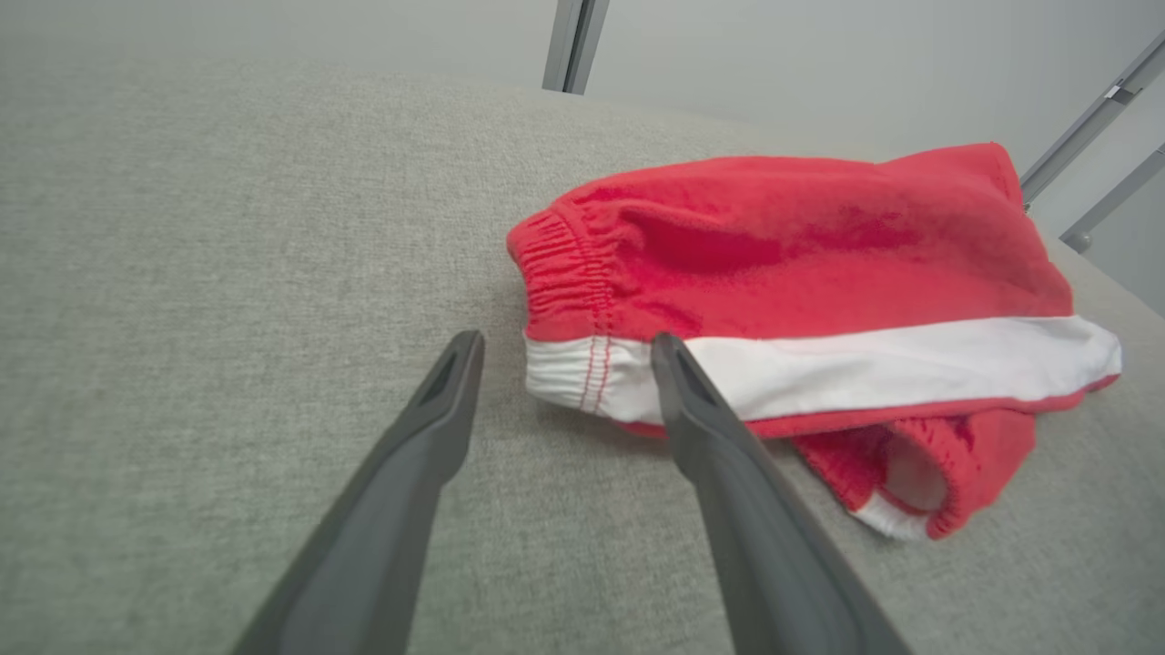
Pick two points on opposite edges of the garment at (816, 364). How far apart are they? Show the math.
True size ≈ 10.3 cm
Edge pixels: (806, 158), (823, 478)
Size in pixels = √((823 − 806)² + (478 − 158)²) = 320 px
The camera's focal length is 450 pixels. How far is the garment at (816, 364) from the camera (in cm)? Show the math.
Depth = focal length × true size / size in pixels = 450 × 10.3 / 320 = 14.5 cm
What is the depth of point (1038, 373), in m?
0.153
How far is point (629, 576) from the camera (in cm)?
10.9
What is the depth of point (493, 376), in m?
0.133
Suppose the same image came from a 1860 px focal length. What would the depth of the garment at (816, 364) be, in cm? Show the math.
Depth = focal length × true size / size in pixels = 1860 × 10.3 / 320 = 59.9 cm
